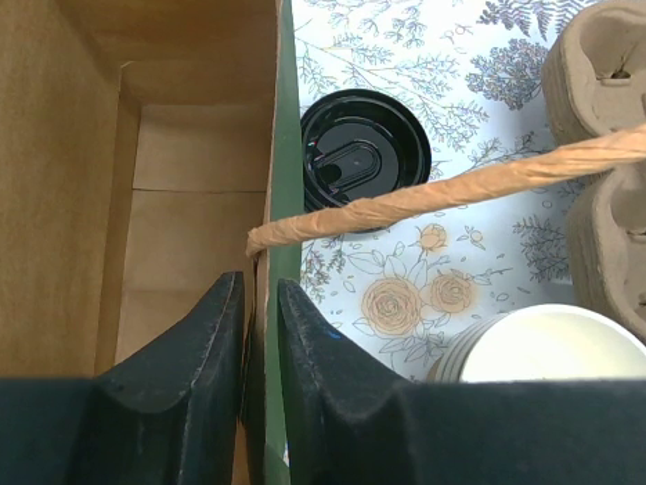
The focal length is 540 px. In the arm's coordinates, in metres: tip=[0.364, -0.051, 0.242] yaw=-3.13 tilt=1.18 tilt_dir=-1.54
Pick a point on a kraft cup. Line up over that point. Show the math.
Kraft cup: at (547, 342)
Spot straight below the gripper: (259, 289)
Gap right in the image ≈ 0.119 m
Gap up in the image ≈ -0.006 m
Image right, in the arm's axes = (cos(yaw), sin(yaw)) = (cos(-3.13), sin(-3.13)) = (-1.000, -0.012)
Image up, in the arm's axes = (-sin(yaw), cos(yaw)) = (0.012, -1.000)
Move = gap right · image right + gap up · image up = 0.119 · (-1.000, -0.012) + (-0.006) · (0.012, -1.000) = (-0.119, 0.005) m
Goal = tip + move = (0.364, -0.051) + (-0.119, 0.005) = (0.245, -0.046) m
Length of the move = √((-0.119)² + 0.005²) = 0.119 m
Lined up to begin with (within 0.02 m)? 0.119 ≥ 0.02, so no
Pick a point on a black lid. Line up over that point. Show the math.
Black lid: at (365, 143)
Spot straight below the gripper: (259, 289)
Gap right in the image ≈ 0.061 m
Gap up in the image ≈ 0.132 m
Image right, in the arm's axes = (cos(yaw), sin(yaw)) = (cos(-3.13), sin(-3.13)) = (-1.000, -0.012)
Image up, in the arm's axes = (-sin(yaw), cos(yaw)) = (0.012, -1.000)
Move = gap right · image right + gap up · image up = 0.061 · (-1.000, -0.012) + 0.132 · (0.012, -1.000) = (-0.059, -0.133) m
Goal = tip + move = (0.364, -0.051) + (-0.059, -0.133) = (0.305, -0.184) m
Length of the move = √((-0.059)² + (-0.133)²) = 0.145 m
Lined up to begin with (within 0.02 m)? 0.145 ≥ 0.02, so no
